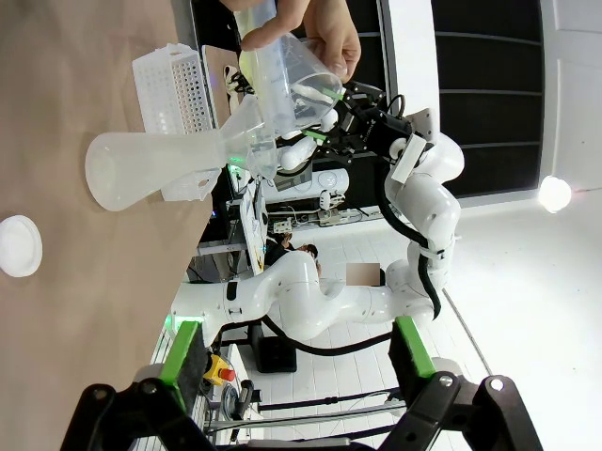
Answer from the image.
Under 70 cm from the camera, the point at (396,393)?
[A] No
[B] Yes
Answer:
A
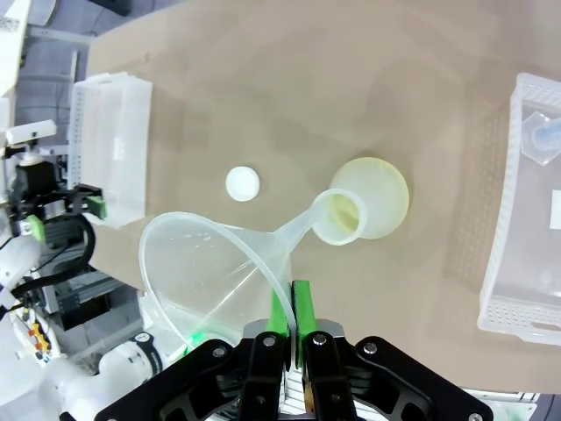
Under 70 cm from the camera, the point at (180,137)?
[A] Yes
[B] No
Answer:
A
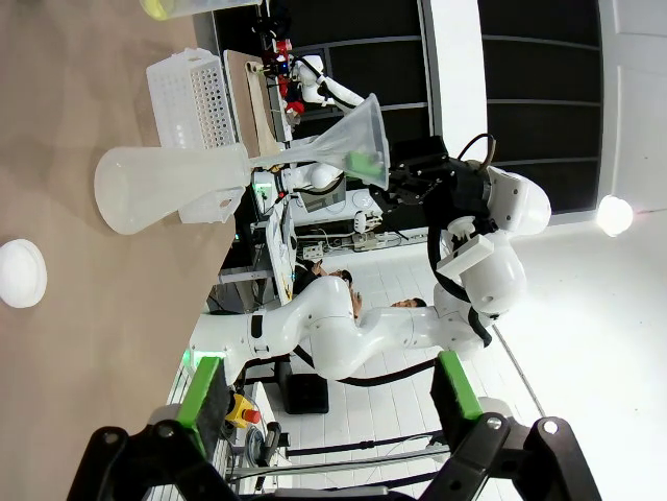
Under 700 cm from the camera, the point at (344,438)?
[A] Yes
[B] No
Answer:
A
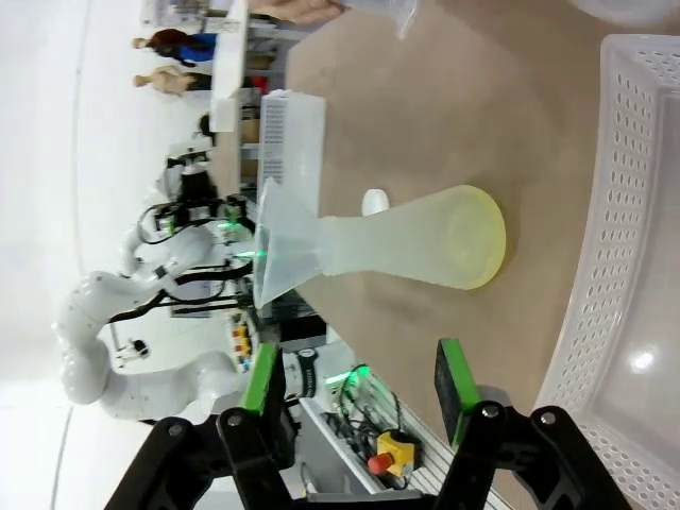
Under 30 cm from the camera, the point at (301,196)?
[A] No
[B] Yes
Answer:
A
